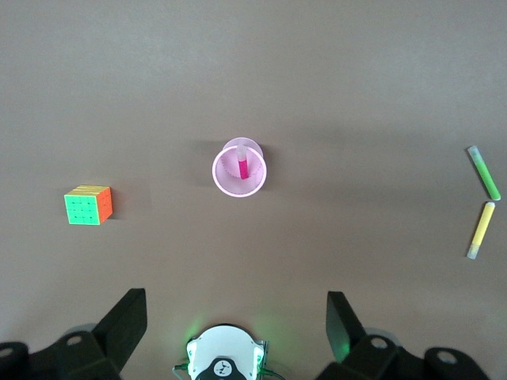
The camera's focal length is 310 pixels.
<question>In the approach direction, what's the distance between the fingertips and the pink marker at (240, 150)? Tell me briefly.</question>
<answer>33.6 cm.</answer>
<question>The pink marker at (240, 150): how far above or below the gripper axis, as the wrist camera sees it? Tell me briefly.</question>
<answer>You need 10.1 cm up.</answer>
